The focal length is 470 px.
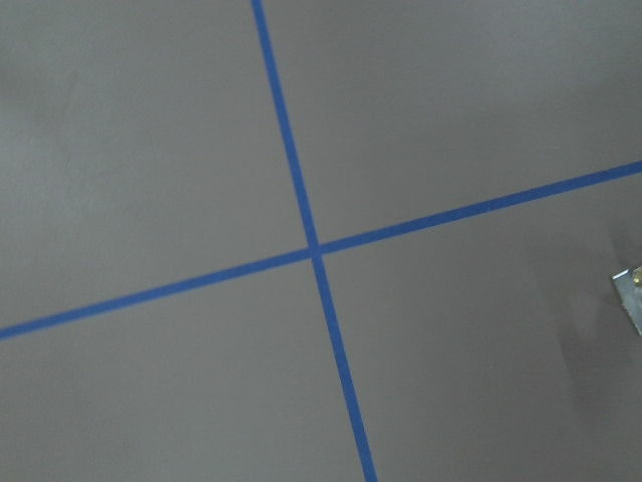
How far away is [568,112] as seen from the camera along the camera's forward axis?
1.366ft

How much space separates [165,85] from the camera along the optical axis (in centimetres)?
44.3

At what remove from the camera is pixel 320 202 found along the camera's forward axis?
424mm

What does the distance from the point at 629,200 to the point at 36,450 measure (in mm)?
576

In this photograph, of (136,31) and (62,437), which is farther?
(136,31)

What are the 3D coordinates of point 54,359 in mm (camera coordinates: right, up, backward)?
(-245, -108, -427)

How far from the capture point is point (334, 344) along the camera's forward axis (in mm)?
412

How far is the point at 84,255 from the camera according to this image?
0.434 m

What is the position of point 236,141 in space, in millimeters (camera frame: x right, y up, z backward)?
(-79, 95, -434)

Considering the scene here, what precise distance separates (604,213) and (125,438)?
1.538 feet

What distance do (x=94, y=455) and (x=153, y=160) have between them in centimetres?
27.4

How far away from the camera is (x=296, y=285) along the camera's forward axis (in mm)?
419

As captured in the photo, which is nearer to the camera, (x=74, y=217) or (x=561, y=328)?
(x=561, y=328)

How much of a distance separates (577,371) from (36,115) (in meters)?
0.548

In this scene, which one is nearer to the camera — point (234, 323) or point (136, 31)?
point (234, 323)

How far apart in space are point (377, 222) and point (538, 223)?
0.461 ft

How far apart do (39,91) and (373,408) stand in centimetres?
43.4

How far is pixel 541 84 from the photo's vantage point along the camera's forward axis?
0.420 metres

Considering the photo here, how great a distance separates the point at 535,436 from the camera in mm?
395

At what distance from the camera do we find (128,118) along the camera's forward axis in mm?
442

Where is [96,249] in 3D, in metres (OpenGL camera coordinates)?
(-0.209, -0.006, -0.434)
